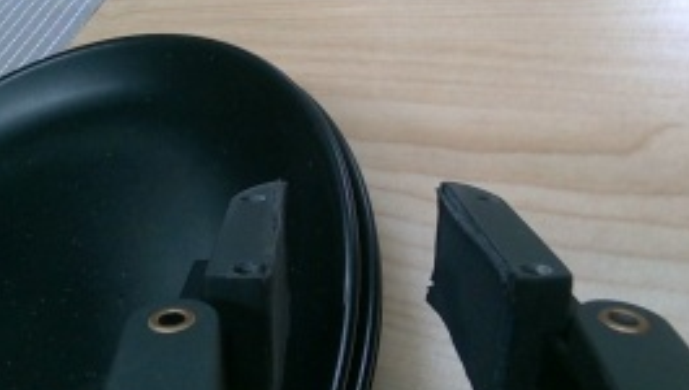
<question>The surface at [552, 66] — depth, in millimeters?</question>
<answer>200 mm</answer>
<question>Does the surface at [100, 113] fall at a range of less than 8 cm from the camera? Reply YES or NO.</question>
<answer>NO</answer>
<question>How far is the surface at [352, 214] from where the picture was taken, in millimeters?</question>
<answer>128 mm</answer>
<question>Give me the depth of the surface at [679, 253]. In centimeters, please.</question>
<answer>15.2 cm</answer>
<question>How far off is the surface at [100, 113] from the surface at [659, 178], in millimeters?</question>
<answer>185 mm</answer>
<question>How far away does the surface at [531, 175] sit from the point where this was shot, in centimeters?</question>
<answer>17.7 cm</answer>
